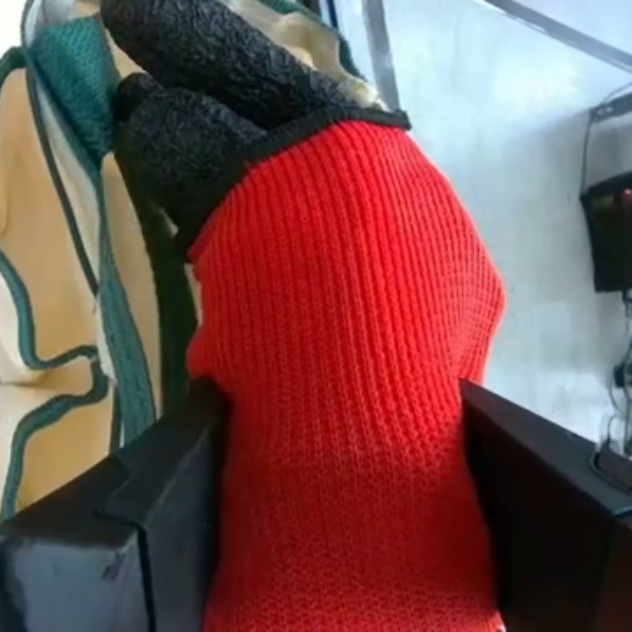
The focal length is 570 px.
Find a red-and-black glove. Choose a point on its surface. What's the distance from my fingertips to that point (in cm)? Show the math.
Where the fingertips would meet: pixel (349, 409), depth ≈ 10.9 cm
Red-and-black glove: pixel (332, 334), depth ≈ 8.9 cm
Ahead = object depth - fingertip depth = 8.9 - 10.9 = -2.0 cm
Right of the fingertips ≈ -0.5 cm
Down from the fingertips ≈ -1.5 cm
Total distance = sqrt(ahead^2 + right^2 + down^2) = sqrt((-2.0)^2 + (-0.5)^2 + (-1.5)^2) = 2.5 cm
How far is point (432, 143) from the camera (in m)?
1.967
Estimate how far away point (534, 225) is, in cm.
237.3
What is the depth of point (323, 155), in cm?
9.7
